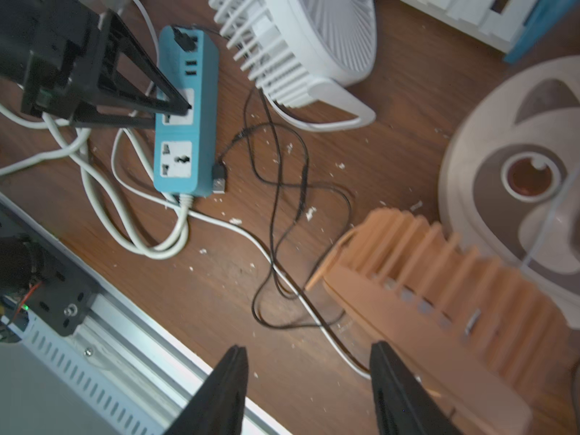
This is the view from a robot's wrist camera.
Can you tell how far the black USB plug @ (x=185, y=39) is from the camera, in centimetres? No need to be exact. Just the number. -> 24
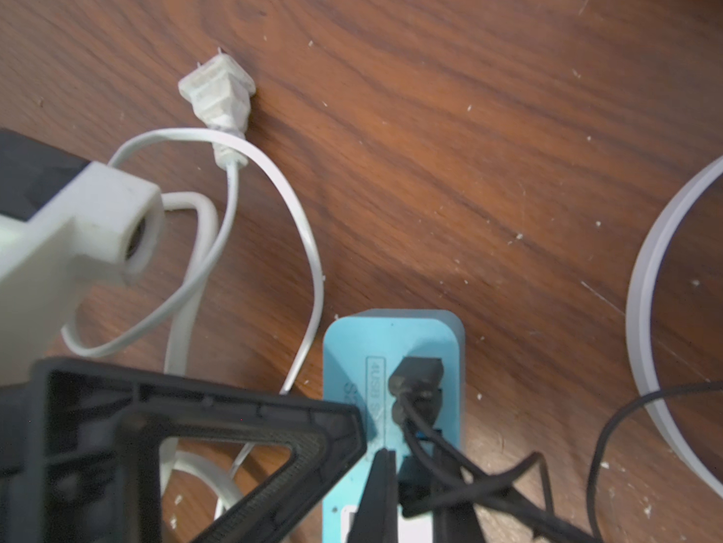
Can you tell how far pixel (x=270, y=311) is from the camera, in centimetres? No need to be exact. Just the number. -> 16
